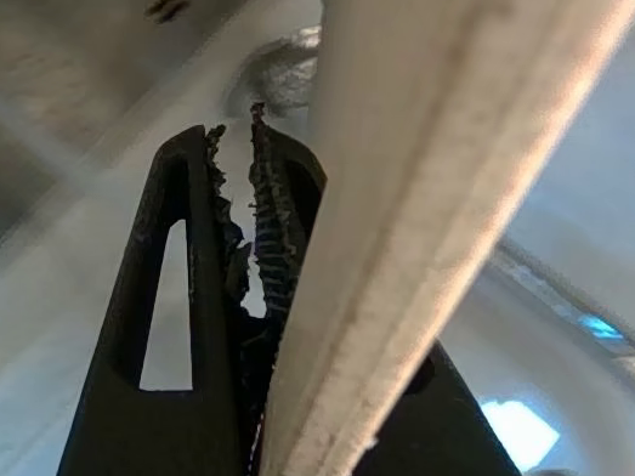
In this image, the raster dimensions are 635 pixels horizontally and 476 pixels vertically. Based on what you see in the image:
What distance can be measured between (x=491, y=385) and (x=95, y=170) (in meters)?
0.254

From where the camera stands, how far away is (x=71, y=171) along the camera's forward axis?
0.403 m

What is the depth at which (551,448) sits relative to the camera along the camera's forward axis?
471 millimetres

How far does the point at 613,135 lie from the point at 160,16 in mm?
294

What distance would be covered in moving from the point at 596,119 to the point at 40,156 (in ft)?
1.139

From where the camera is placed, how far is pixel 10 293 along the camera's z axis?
39.6cm

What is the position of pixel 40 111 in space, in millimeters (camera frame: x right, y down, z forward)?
(-153, -70, 410)

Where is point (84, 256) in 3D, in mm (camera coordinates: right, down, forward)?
(-134, 11, 435)

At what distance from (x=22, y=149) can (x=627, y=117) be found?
37.7 centimetres

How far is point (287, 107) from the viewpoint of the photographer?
0.417 m

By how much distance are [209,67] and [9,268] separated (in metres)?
0.154

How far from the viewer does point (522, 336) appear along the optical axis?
0.482 meters

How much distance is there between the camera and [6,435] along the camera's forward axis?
0.445m

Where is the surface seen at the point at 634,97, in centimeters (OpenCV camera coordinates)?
(19.8, -9.1, 54.1)

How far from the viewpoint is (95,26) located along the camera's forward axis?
1.394 feet

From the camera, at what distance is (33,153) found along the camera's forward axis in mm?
404

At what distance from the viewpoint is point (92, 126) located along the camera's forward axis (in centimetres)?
41.0
